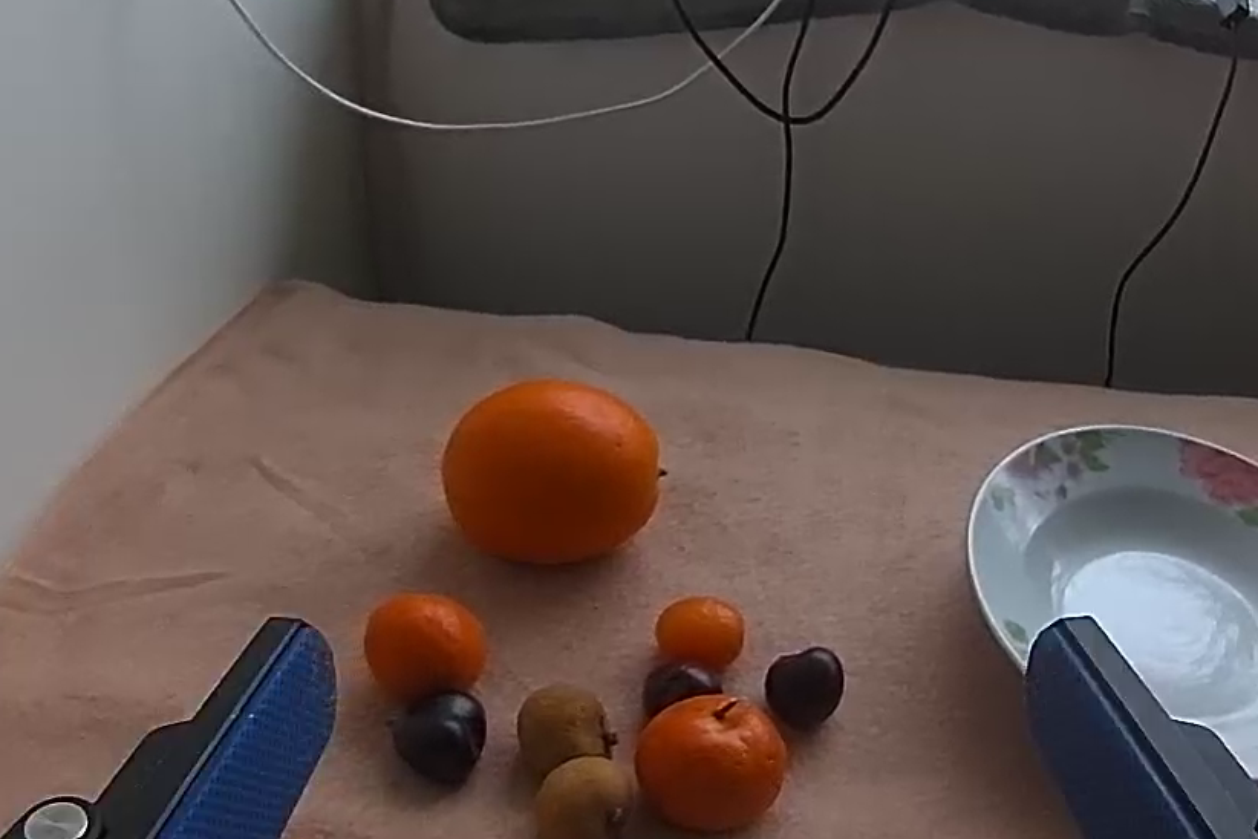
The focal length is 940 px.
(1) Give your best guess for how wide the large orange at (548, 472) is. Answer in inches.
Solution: 3.0 in
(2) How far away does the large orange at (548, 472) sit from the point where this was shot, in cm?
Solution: 30.8 cm
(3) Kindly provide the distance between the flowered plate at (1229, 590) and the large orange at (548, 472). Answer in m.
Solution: 0.268 m
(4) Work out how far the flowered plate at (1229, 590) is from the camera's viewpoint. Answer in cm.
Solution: 32.1 cm
